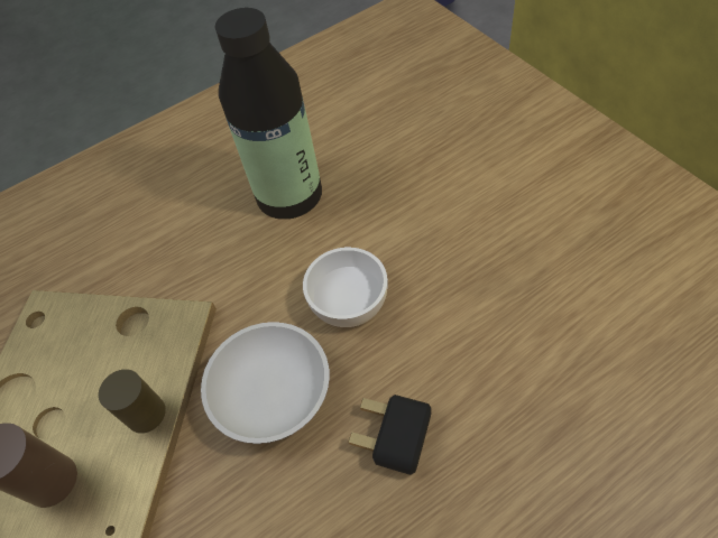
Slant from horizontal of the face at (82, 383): 0 degrees
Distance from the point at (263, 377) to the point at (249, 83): 18.4 cm
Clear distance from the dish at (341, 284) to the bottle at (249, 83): 5.7 cm
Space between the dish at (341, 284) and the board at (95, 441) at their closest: 6.6 cm
